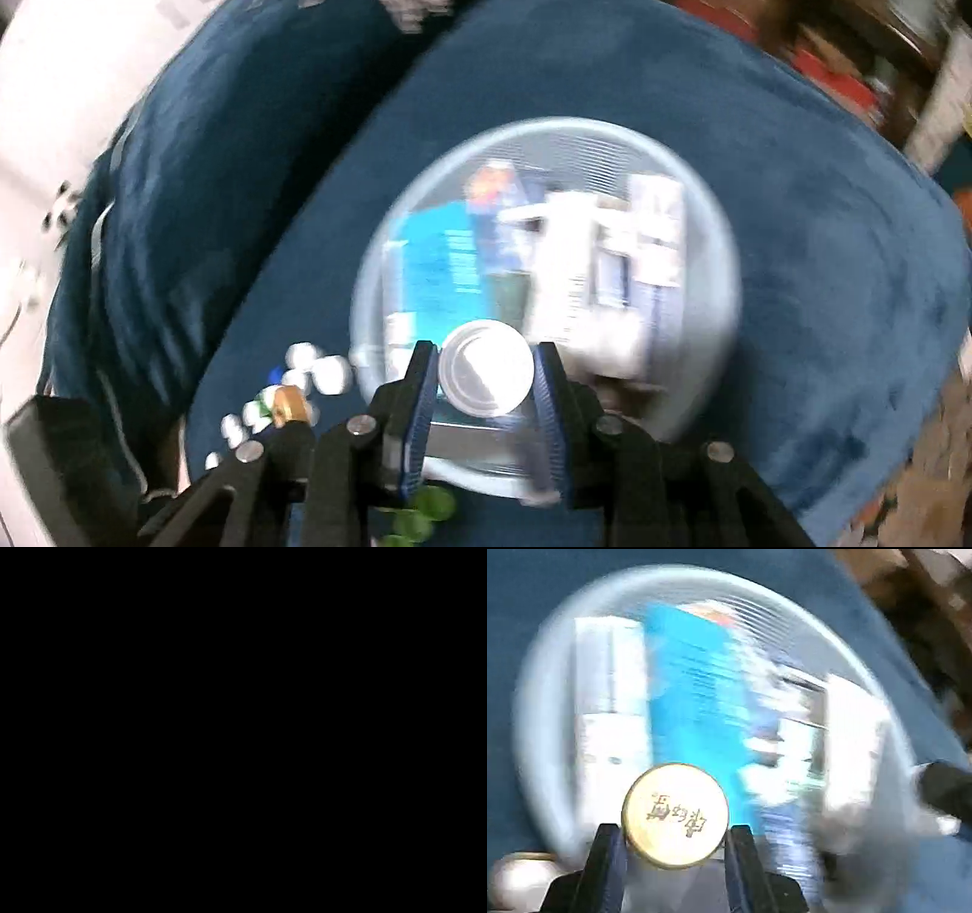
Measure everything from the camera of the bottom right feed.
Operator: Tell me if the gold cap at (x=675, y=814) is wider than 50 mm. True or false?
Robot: false
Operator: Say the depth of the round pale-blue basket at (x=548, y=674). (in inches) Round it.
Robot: It's about 9 in away.
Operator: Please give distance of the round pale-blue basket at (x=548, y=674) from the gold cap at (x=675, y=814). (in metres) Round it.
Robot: That's roughly 0.13 m.
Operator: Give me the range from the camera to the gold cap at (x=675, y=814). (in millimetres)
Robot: I'd say 123 mm.
